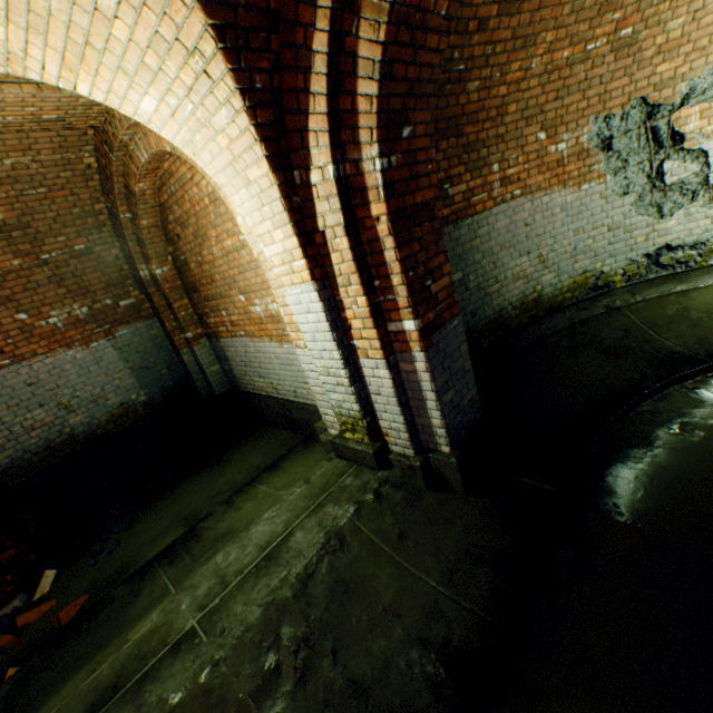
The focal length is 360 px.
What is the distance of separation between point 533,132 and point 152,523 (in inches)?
270

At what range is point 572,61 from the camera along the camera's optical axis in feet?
13.2

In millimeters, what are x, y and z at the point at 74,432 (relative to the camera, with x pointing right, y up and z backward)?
(-4632, -1252, -5848)

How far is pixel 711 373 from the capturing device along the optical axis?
13.0 feet

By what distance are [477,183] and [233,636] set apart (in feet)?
15.9

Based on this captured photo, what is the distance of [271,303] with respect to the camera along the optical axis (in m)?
4.61

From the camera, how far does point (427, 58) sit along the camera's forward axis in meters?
2.33

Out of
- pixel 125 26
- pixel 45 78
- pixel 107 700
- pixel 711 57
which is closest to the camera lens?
pixel 125 26

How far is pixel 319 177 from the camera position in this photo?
254 cm

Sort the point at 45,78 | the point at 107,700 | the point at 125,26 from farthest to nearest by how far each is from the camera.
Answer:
the point at 45,78
the point at 107,700
the point at 125,26

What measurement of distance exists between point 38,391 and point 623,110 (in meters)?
9.01

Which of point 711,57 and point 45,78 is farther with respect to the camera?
point 711,57

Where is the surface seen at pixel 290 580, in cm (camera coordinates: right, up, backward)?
(-49, -165, -262)

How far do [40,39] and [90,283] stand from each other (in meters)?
4.31

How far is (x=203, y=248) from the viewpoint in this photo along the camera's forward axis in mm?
5152

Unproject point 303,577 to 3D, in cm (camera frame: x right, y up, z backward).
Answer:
(-39, -164, -265)

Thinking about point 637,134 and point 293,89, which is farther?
point 637,134

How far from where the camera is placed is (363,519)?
3018mm

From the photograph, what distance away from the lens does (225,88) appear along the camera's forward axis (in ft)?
7.25

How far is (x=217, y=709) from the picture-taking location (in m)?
2.09

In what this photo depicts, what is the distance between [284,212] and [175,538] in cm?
393

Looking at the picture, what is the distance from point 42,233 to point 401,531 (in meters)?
6.30

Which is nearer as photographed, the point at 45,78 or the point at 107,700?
the point at 107,700
